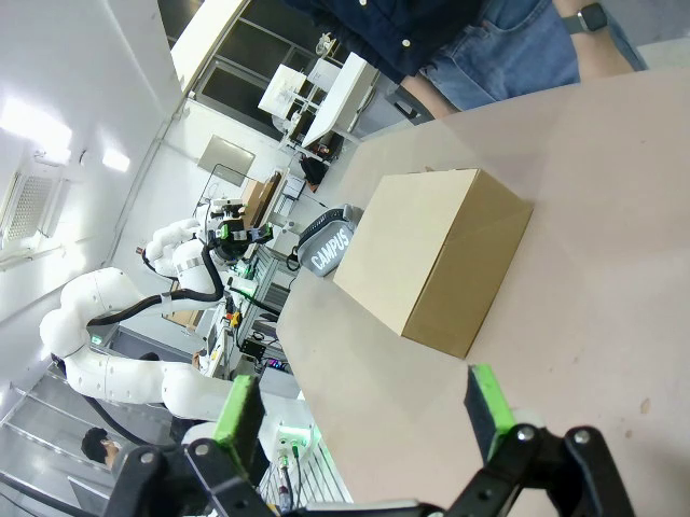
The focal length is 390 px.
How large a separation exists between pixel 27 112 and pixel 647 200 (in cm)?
277.4

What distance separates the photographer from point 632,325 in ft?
0.771

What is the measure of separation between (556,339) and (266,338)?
2.372 meters

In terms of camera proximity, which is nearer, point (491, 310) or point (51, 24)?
point (491, 310)

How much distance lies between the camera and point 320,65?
14.415 feet

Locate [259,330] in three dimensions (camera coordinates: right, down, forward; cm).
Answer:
(-55.8, 40.8, 247.6)

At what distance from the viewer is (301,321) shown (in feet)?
3.008

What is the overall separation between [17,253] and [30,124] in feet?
3.579

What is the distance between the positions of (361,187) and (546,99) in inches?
21.08

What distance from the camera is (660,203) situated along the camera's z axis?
0.789 feet

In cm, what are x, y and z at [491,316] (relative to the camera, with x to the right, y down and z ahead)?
(15.2, 5.1, 38.5)

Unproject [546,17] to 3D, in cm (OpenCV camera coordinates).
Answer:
(29.0, -36.1, 42.7)

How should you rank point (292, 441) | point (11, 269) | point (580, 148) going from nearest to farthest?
1. point (580, 148)
2. point (292, 441)
3. point (11, 269)

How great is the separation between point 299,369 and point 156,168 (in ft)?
18.335

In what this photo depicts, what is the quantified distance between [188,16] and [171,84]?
1.343 metres

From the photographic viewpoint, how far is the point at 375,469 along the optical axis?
0.443 meters

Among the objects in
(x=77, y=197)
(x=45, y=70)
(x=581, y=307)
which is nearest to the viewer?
(x=581, y=307)

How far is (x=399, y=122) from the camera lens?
3.349m

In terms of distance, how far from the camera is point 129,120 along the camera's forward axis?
3.671 metres

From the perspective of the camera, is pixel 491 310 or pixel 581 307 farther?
pixel 491 310

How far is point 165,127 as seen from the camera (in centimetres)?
523.1

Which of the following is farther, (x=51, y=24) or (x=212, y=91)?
(x=212, y=91)

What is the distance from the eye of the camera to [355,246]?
0.560 m
